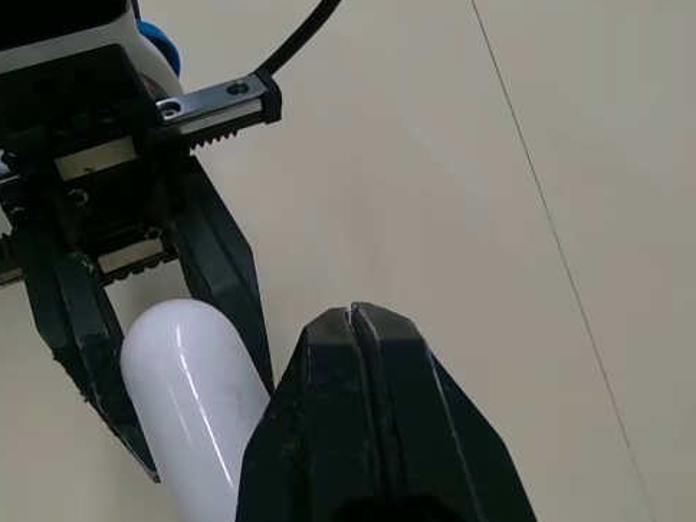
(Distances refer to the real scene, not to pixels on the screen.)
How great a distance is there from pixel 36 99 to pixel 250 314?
0.07 meters

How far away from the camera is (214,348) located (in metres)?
0.10

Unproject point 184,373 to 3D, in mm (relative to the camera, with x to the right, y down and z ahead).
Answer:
(-29, 20, 96)

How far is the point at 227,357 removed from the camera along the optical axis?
0.10 meters

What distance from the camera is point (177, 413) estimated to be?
9.2cm

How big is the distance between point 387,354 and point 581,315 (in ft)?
0.91

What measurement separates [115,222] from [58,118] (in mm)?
32

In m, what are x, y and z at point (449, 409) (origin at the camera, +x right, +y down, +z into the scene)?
(0.012, 0.018, 0.068)

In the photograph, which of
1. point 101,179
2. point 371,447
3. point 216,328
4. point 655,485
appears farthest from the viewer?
point 655,485

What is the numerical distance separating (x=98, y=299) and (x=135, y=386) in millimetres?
38

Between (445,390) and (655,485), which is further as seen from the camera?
(655,485)

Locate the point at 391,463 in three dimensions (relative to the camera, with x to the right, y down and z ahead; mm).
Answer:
(5, 22, 61)

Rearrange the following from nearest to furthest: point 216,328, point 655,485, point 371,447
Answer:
1. point 371,447
2. point 216,328
3. point 655,485

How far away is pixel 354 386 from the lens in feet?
0.23

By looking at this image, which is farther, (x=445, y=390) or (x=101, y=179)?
(x=101, y=179)

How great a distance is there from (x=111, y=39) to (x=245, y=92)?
3.7 cm

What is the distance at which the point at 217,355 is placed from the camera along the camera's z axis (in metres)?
0.10

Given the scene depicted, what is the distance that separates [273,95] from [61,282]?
74 millimetres

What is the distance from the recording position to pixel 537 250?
34.1cm

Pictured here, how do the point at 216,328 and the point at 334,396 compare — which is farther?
the point at 216,328

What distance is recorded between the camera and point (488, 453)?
65mm

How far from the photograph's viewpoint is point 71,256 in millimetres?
134

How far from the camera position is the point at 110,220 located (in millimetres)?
149
